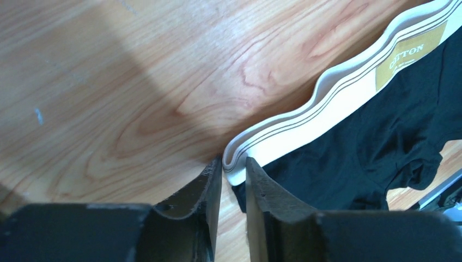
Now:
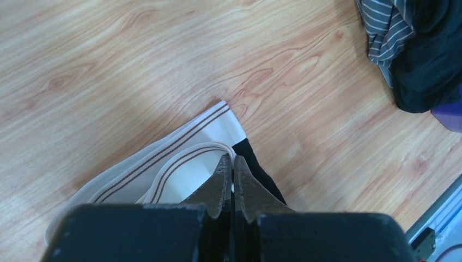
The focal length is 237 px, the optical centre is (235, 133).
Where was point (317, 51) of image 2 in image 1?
out of view
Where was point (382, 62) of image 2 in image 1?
out of view
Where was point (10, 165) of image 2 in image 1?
out of view
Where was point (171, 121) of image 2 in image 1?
out of view
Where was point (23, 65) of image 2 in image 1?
out of view
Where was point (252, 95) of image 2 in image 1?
out of view
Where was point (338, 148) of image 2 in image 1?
out of view
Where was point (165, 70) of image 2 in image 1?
out of view
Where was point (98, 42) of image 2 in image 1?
out of view
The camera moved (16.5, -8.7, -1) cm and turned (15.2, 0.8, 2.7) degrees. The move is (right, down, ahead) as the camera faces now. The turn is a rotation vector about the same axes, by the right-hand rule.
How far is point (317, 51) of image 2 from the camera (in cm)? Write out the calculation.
Match in image 1: out of view, so can't triangulate
Estimated depth ≈ 21.3 cm
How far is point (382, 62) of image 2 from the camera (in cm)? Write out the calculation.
Match in image 1: out of view, so can't triangulate
Estimated depth ≈ 24.1 cm
